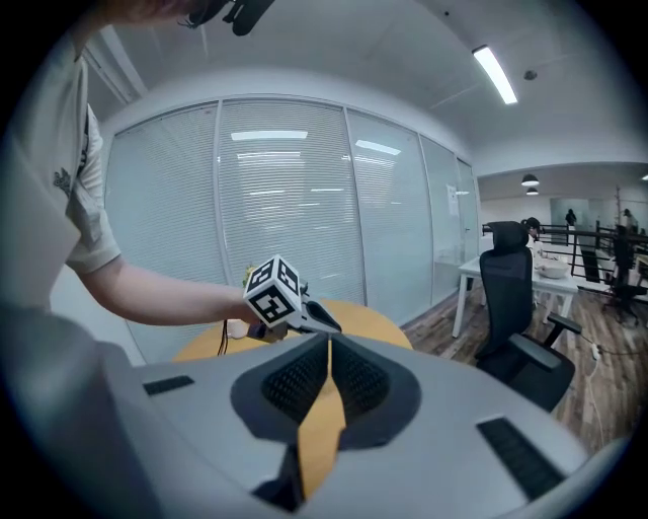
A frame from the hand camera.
range the point at (x=354, y=296) to the point at (x=344, y=142) (inches) = 55.4
the point at (x=433, y=293) camera distance (inches) = 73.8
depth reading for the point at (x=257, y=233) (inches) = 39.6
the point at (x=344, y=142) depth beyond the point at (x=263, y=274) (inches) = 37.2
depth at the point at (x=354, y=296) (inches) = 54.1
